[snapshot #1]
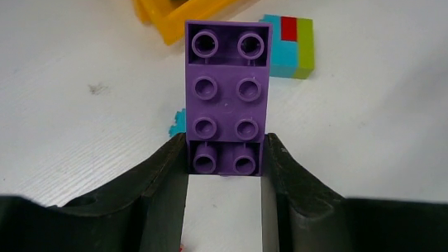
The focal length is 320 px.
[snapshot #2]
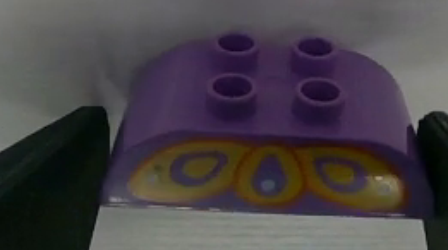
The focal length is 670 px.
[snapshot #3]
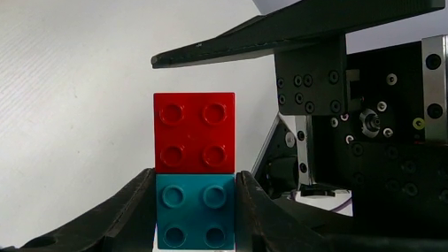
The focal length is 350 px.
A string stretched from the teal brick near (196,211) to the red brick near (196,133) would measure 3.0cm.
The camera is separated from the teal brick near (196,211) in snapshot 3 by 13.3cm.
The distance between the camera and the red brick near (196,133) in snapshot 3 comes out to 13.2cm.
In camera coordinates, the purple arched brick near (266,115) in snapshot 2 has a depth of 12.2cm.
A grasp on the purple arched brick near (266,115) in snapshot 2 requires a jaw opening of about 5.5cm.
